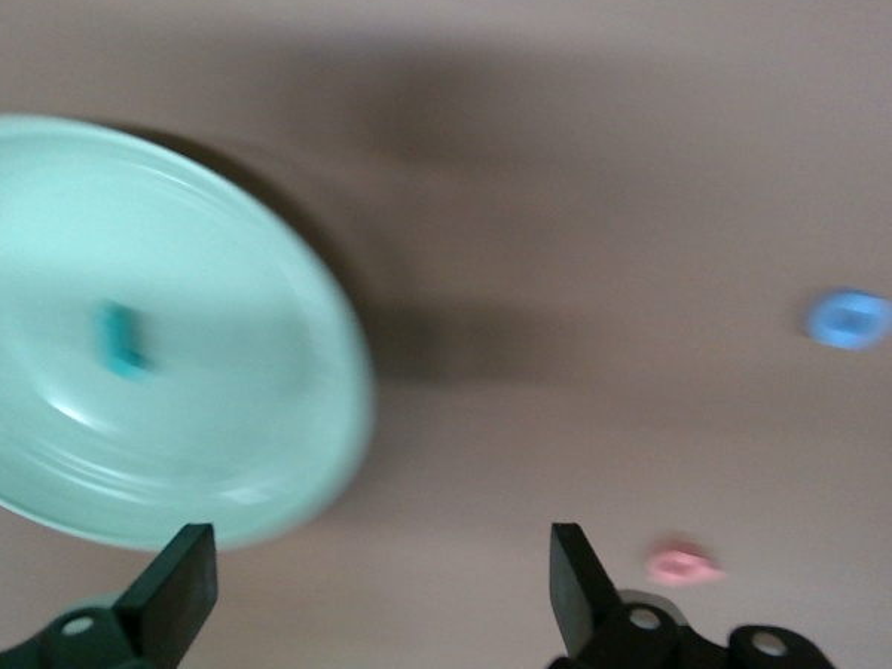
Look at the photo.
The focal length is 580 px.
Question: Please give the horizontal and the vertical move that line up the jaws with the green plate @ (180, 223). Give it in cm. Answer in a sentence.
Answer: To line the gripper up with the green plate @ (180, 223), it should move 7.8 cm to the left and 9.3 cm up.

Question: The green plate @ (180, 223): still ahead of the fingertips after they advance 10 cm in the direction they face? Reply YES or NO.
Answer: NO

